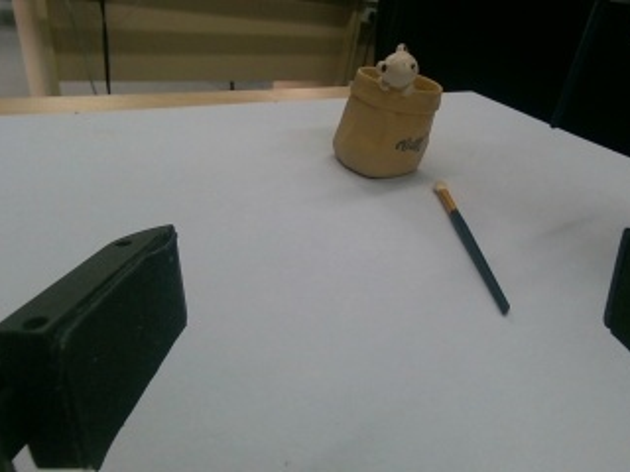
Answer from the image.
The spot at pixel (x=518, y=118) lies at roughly 60.2 cm from the camera.
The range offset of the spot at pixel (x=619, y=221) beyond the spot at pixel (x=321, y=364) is 17.9 cm.
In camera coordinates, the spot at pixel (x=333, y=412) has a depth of 17.7 cm.
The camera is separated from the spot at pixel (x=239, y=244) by 26.0 cm.
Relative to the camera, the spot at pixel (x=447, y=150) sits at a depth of 45.4 cm.
